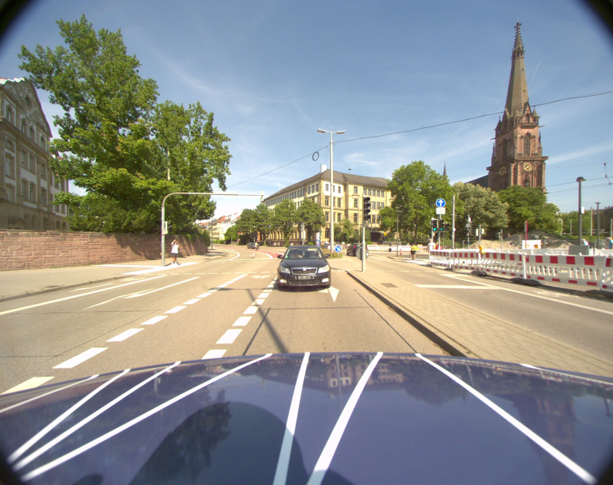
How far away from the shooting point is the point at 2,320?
17.1 ft

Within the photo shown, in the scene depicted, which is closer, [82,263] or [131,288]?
[131,288]

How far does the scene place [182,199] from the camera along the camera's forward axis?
2209 cm

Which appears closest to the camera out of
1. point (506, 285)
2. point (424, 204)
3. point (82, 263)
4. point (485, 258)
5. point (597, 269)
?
point (597, 269)

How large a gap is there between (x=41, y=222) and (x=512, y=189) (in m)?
108

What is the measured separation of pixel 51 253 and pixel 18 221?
78.0 ft

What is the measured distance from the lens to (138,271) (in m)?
13.8

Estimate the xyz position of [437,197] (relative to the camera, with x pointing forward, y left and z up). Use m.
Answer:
(46.24, -27.80, 10.25)

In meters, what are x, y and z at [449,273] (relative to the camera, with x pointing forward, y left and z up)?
(11.78, -7.75, -1.56)

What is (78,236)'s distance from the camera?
1426 centimetres

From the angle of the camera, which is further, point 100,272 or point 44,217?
point 44,217

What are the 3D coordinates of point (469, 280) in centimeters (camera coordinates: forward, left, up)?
(952, -717, -156)

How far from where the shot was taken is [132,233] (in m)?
18.0

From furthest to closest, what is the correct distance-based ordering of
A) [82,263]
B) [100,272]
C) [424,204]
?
[424,204] → [82,263] → [100,272]

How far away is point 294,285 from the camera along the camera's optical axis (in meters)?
6.26

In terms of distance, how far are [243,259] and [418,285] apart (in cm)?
1820

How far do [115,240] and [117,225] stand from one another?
124cm

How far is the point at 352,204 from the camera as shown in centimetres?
6475

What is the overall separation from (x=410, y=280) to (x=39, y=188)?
51328 mm

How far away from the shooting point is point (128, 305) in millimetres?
6141

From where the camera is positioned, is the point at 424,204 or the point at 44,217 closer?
the point at 44,217

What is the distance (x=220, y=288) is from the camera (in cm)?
818

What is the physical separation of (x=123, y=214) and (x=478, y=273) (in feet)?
73.2
